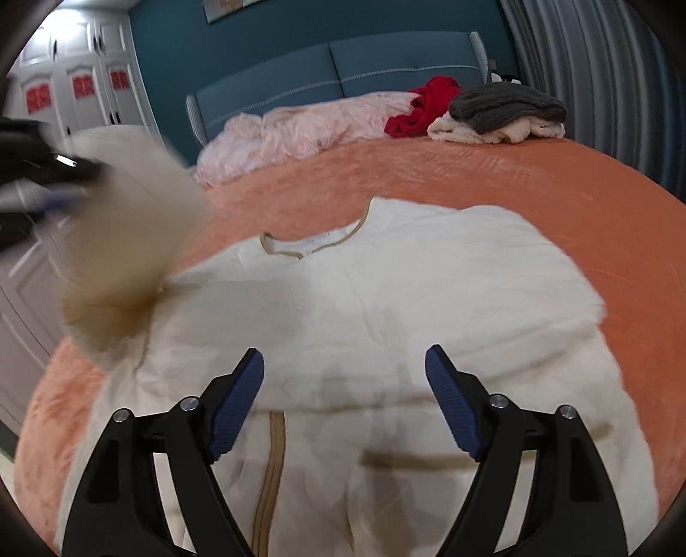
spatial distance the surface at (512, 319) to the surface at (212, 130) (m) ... 1.809
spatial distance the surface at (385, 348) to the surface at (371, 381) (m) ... 0.028
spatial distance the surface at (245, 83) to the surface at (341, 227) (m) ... 1.522
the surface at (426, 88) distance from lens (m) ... 0.985
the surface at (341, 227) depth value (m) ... 0.394
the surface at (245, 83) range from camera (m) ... 1.221
